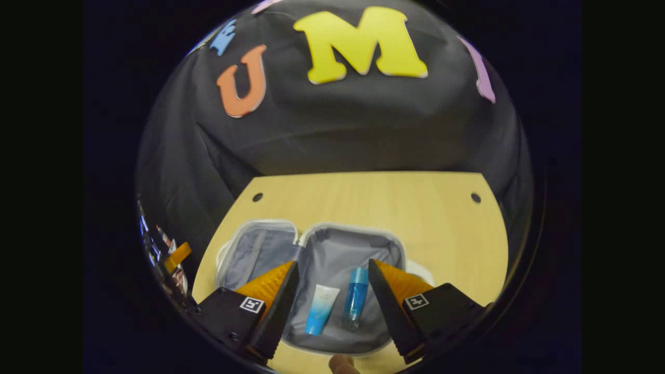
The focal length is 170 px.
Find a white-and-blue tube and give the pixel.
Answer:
(321, 315)

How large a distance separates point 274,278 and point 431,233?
14.86 inches

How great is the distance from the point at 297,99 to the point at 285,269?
1.640 feet

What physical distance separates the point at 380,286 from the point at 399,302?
0.113 feet

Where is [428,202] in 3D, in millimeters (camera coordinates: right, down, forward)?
(277, 0, 426)

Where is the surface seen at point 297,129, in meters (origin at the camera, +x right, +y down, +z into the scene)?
(-0.100, -0.260, 0.481)

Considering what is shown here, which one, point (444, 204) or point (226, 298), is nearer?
point (226, 298)

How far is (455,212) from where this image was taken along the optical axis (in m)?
0.376

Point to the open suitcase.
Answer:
(342, 249)

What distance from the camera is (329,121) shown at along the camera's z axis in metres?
0.476

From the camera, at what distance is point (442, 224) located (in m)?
0.365

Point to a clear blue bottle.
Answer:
(356, 305)

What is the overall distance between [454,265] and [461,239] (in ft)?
0.272

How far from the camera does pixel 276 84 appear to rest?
0.365 m

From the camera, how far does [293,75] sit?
0.355 metres

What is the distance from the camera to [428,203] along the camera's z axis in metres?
0.424

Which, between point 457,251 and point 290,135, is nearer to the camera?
point 457,251

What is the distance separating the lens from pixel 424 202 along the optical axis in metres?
0.430

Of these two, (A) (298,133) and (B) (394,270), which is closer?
(B) (394,270)

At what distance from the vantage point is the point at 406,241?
361mm
